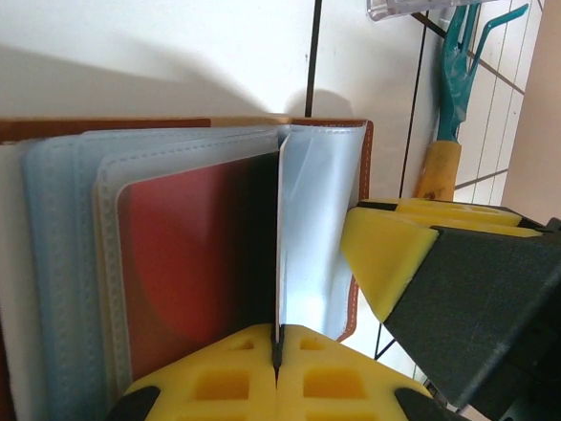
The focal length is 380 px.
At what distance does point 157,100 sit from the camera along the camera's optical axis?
0.086 meters

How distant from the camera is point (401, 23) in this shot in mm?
175

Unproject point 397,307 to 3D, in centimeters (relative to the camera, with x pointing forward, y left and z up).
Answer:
(12.1, -3.7, -3.1)

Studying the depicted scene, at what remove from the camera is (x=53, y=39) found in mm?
67

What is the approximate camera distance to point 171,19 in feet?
0.276

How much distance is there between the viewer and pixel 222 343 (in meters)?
0.080

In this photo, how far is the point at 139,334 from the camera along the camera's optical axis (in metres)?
0.074

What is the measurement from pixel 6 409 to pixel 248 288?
2.18 inches

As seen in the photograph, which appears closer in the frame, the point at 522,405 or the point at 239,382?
the point at 239,382

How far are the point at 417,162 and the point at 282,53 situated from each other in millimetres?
140

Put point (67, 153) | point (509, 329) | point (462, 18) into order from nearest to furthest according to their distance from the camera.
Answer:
point (67, 153)
point (509, 329)
point (462, 18)

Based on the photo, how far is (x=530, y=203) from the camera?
554mm

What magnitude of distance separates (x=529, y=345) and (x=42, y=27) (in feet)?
0.476

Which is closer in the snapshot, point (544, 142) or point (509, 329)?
point (509, 329)

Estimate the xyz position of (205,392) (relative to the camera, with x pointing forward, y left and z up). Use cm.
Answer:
(7.1, 1.4, -3.4)

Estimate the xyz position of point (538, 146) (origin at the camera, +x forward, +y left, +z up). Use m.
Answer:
(0.536, -0.364, 0.090)

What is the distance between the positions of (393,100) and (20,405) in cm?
18.0

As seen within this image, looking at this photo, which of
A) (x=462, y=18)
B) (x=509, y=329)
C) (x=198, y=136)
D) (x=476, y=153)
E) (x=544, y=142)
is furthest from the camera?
(x=544, y=142)

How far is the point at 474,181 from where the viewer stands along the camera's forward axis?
369 millimetres

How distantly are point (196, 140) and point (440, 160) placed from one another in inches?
7.09

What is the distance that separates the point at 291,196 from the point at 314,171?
0.012 meters

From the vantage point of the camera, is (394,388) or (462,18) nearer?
(394,388)

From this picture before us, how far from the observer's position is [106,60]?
0.075 m
